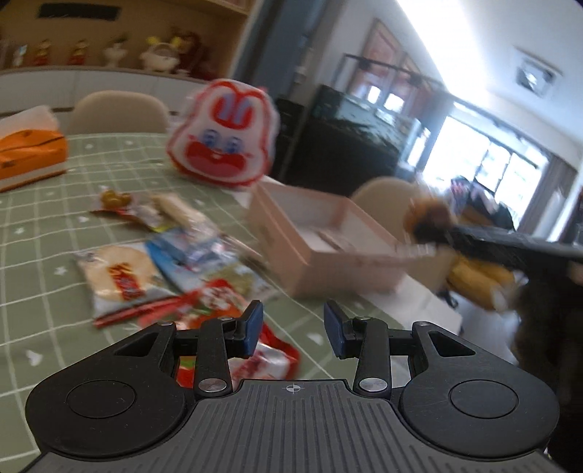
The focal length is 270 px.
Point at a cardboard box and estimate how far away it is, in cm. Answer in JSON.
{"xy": [359, 265], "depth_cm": 33.6}
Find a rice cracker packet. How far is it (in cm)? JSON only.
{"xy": [122, 276], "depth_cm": 22.1}
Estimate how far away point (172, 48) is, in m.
1.099
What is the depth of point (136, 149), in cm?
52.2
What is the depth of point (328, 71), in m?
2.200
